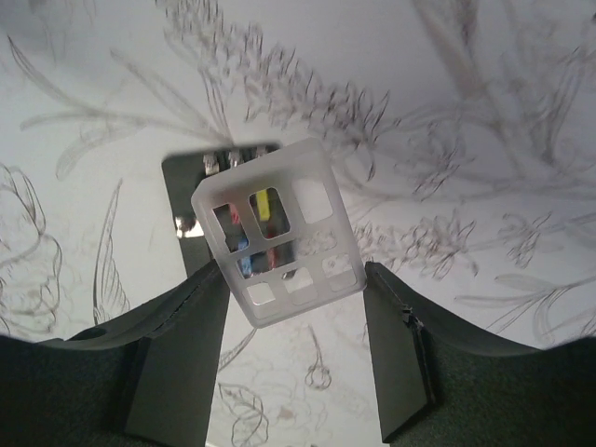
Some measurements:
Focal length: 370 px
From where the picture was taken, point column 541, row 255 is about 23.6 cm away.
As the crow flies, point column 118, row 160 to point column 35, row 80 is 6.1 cm.
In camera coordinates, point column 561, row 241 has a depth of 23.3 cm.
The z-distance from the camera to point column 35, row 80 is 20.6 cm.
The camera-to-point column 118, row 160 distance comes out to 22.0 cm.
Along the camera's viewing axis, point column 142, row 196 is 22.6 cm out.
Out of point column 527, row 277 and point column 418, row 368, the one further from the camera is point column 527, row 277.
